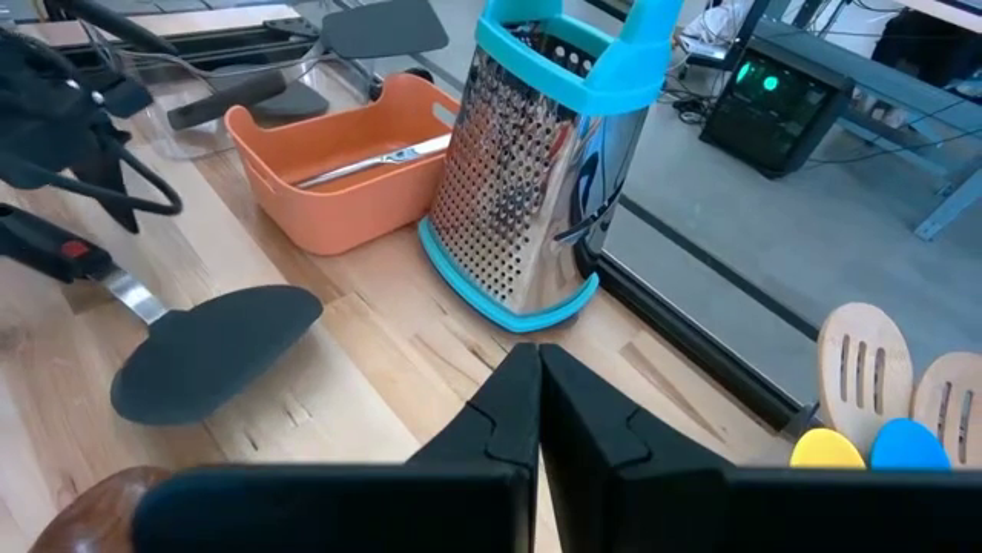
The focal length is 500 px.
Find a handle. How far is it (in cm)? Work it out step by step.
Location: (39, 245)
Edge pixels: (41, 273), (60, 227)
Apparent size = sqrt((60 - 41)^2 + (273 - 227)^2) = 50 px
Actual size ≈ 3.6 cm
Distance = focal length * actual size / apparent size = 500 * 3.6 / 50 = 36.0 cm
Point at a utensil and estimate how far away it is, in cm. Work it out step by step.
Location: (864, 358)
Edge pixels: (865, 304), (865, 452)
Apparent size = 452 - 304 = 148 px
Actual size ≈ 8.9 cm
Distance = focal length * actual size / apparent size = 500 * 8.9 / 148 = 30.1 cm
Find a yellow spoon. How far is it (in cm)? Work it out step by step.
Location: (823, 447)
Edge pixels: (794, 448), (855, 448)
Apparent size = 855 - 794 = 61 px
Actual size ≈ 3.3 cm
Distance = focal length * actual size / apparent size = 500 * 3.3 / 61 = 27.0 cm
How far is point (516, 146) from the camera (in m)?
0.323
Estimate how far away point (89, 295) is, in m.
0.357
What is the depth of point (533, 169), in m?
0.319
